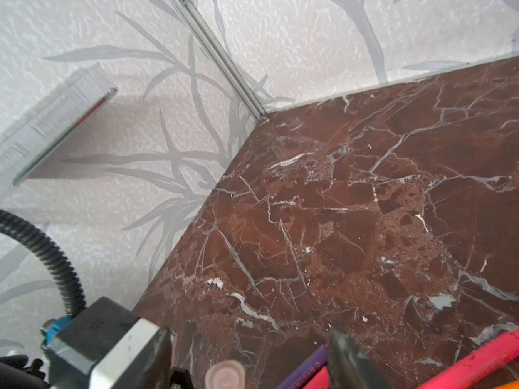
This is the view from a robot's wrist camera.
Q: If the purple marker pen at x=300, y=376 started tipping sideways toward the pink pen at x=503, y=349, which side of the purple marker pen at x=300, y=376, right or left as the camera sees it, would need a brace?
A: right
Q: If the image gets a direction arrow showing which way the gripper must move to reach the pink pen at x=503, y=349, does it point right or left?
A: right
